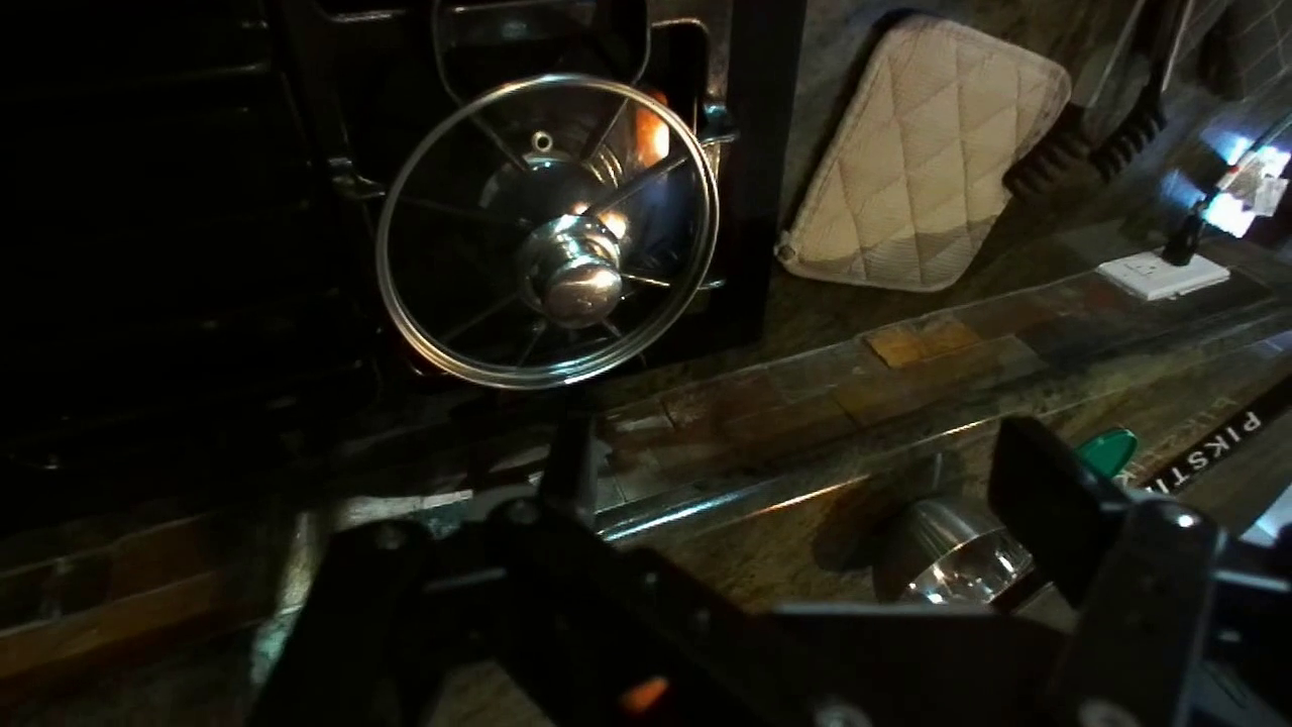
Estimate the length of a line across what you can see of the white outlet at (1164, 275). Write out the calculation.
True size ≈ 12.8 cm
Endpoints: (1103, 275), (1228, 275)
Apparent size = 1228 − 1103 = 125 px
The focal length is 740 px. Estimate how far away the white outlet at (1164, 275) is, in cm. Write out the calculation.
Distance from the camera = focal length × true size / apparent size = 740 × 12.8 / 125 = 75.8 cm
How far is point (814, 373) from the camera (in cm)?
63.4
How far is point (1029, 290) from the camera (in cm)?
72.4
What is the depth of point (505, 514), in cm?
11.4
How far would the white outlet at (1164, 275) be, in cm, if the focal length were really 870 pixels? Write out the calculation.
Distance from the camera = focal length × true size / apparent size = 870 × 12.8 / 125 = 89.1 cm
